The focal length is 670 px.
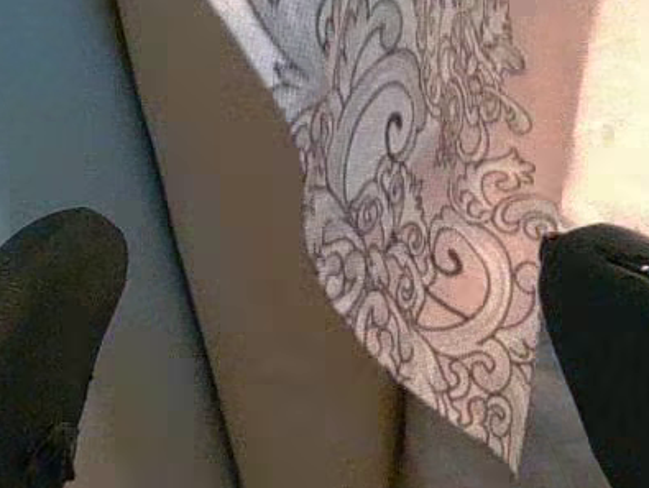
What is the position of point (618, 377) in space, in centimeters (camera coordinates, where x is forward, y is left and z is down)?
(8.3, -3.4, 1.6)

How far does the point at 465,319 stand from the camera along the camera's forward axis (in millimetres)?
315

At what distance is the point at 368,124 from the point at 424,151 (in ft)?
0.183

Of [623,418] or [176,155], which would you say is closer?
[623,418]

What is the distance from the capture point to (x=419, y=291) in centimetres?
30.4

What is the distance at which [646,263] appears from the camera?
0.083m

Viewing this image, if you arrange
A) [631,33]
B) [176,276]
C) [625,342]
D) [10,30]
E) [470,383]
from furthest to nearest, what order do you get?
[631,33], [176,276], [470,383], [10,30], [625,342]

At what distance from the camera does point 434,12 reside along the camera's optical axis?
0.988 ft

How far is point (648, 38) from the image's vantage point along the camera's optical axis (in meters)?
0.477

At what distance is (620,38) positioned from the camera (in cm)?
47.6

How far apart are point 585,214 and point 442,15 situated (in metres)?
0.131

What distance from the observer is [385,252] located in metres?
0.287

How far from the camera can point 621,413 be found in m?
0.082

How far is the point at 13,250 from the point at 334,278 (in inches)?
7.31

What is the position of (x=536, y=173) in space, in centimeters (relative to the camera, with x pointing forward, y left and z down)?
(37.5, -11.6, -3.9)

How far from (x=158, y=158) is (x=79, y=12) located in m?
0.079

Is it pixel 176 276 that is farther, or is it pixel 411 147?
pixel 176 276

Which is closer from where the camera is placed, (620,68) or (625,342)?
(625,342)

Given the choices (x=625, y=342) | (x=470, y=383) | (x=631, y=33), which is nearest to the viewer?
(x=625, y=342)

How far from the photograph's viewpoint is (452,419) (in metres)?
0.299

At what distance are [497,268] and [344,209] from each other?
0.114 meters

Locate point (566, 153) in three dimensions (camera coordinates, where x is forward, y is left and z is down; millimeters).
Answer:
(393, -138, -53)
